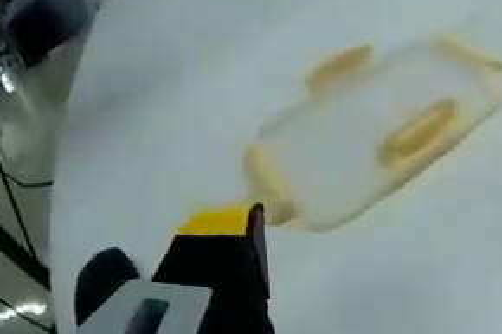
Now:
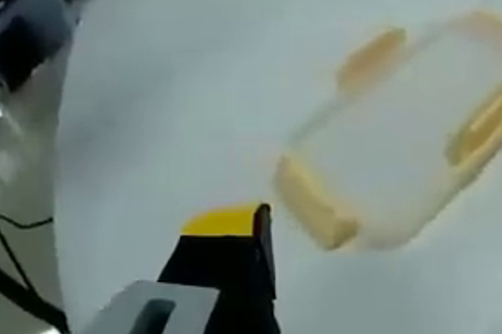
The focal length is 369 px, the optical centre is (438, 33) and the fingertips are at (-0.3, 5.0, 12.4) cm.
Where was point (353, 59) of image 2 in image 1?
[321, 69]
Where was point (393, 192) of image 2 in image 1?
[335, 186]
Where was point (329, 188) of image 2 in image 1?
[282, 176]
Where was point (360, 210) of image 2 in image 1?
[304, 198]
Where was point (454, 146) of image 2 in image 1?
[385, 150]
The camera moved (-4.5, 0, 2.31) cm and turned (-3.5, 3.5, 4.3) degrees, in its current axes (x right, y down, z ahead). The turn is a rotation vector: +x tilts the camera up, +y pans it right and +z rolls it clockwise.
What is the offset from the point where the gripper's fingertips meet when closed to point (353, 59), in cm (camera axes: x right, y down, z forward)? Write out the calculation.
In image 1: (321, 69)
Lens distortion: too large to triangulate
Estimated depth ≈ 23.2 cm
Right of the camera ≈ -5.5 cm
Down from the camera ≈ 1.7 cm
Offset = (right, down, depth) - fingertips = (-5.5, 1.7, 23.2) - (-0.3, 5.0, 12.4) = (-5.2, -3.3, 10.8) cm
Between the fingers? no
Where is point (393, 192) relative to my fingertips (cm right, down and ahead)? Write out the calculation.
In image 1: (335, 186)
Lens distortion: too large to triangulate
Estimated depth ≈ 18.7 cm
Right of the camera ≈ -2.5 cm
Down from the camera ≈ 8.7 cm
Offset = (right, down, depth) - fingertips = (-2.5, 8.7, 18.7) - (-0.3, 5.0, 12.4) = (-2.2, 3.7, 6.3) cm
Between the fingers? no
